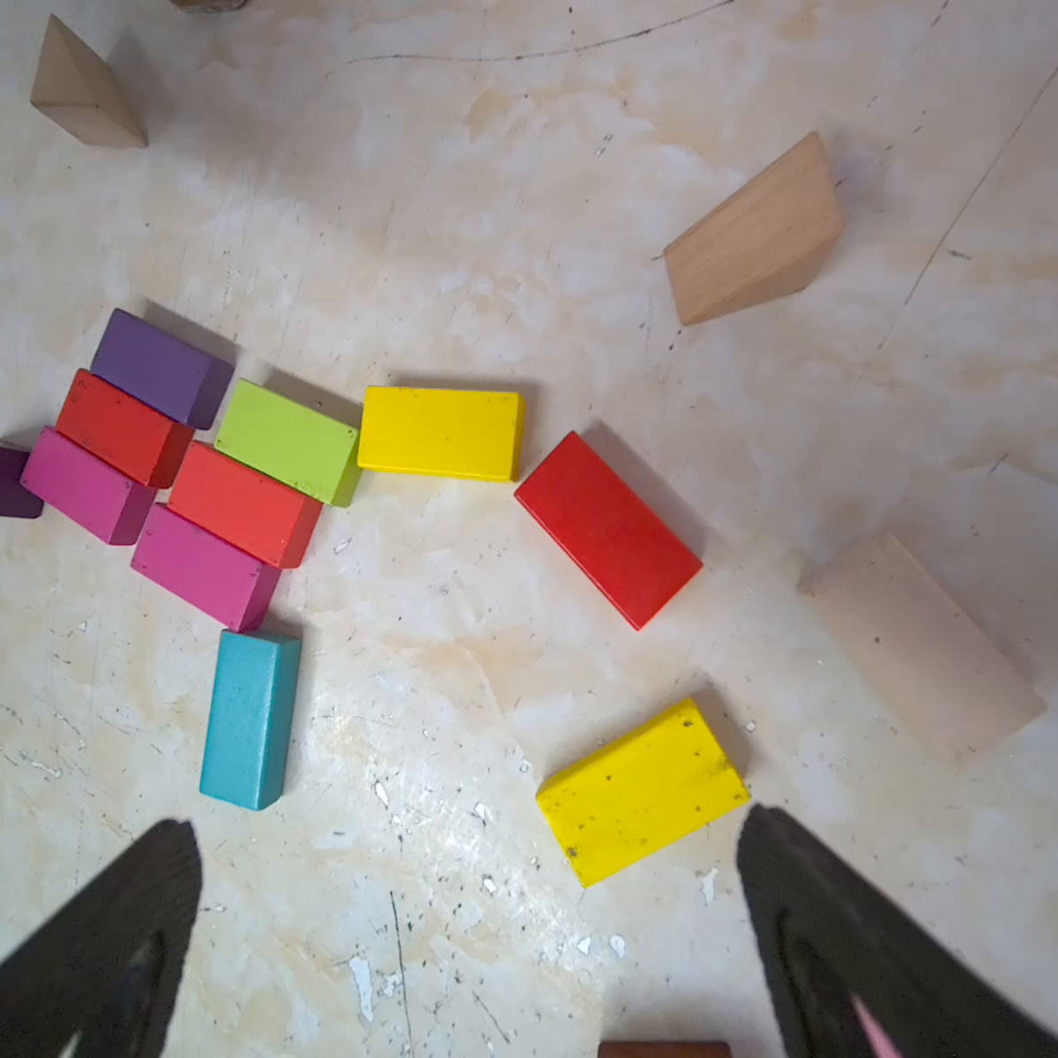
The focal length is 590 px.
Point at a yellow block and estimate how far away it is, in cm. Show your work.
Position in the image: (643, 793)
Opposite edges: (556, 840), (721, 747)
Span in pixels = sqrt((721 - 556)^2 + (840 - 747)^2) = 189 px
Actual span: about 6.1 cm
Distance from the camera = focal length * actual span / span in pixels = 590 * 6.1 / 189 = 19.0 cm
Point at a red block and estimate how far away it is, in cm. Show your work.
Position in the image: (607, 529)
Opposite edges: (542, 463), (670, 597)
Span in pixels = sqrt((670 - 542)^2 + (597 - 463)^2) = 185 px
Actual span: about 6.0 cm
Distance from the camera = focal length * actual span / span in pixels = 590 * 6.0 / 185 = 19.1 cm
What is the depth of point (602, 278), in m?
0.223
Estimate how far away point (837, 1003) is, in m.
0.079
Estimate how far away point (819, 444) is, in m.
0.199
